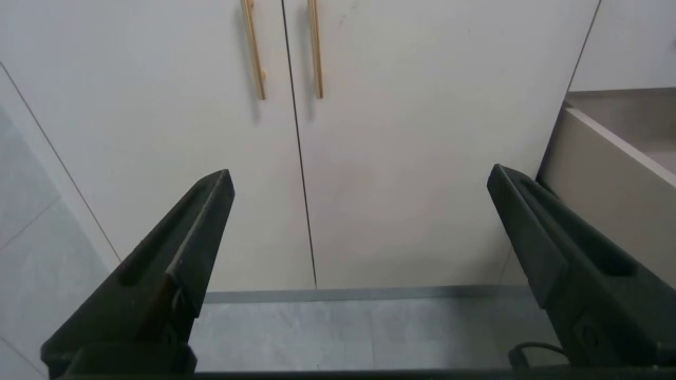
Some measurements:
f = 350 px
(1) Please report the distance between the lens and pixel (107,131).
(a) 51.9 cm
(b) 78.1 cm
Solution: a
(2) Under 20 cm from the camera, pixel (463,19)?
(a) Yes
(b) No
Solution: b
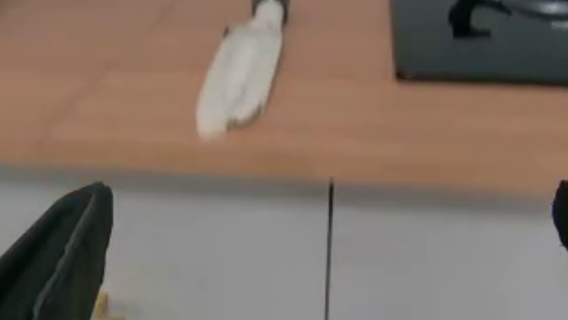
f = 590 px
(3) Please report the distance between the lens and pixel (236,295).
(a) 258.3 cm
(b) 138.2 cm
(c) 39.6 cm
(d) 74.0 cm
Solution: c
(4) Under 30 cm from the camera, pixel (202,301)?
(a) Yes
(b) No
Solution: b
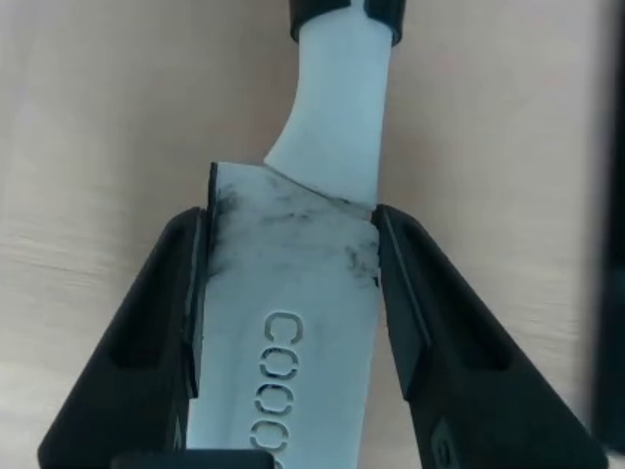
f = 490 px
(5) Please report the distance between the lens and pixel (445,152).
(a) 19.6 cm
(b) 27.8 cm
Solution: a
(6) Under 7 cm from the camera, pixel (308,204)?
(a) Yes
(b) No
Solution: b
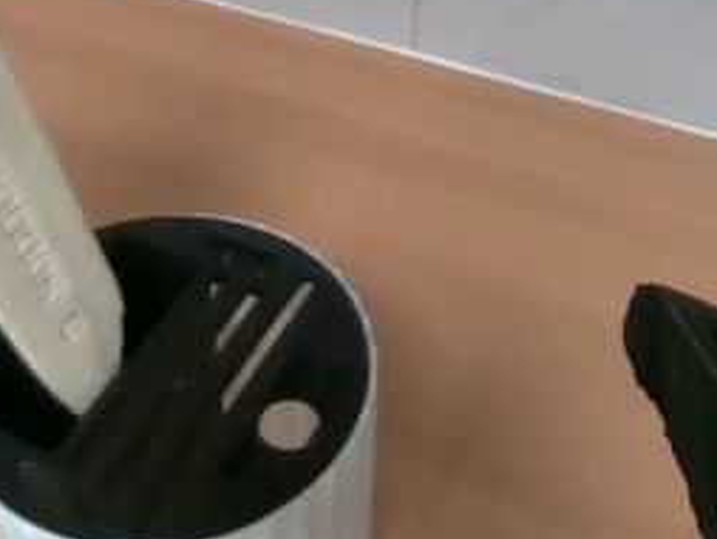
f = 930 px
(7) Please report the distance between the lens and pixel (415,387).
(a) 56.6 cm
(b) 16.9 cm
(c) 30.9 cm
Solution: a
(8) Under 10 cm from the camera, pixel (256,503)?
(a) Yes
(b) No
Solution: b
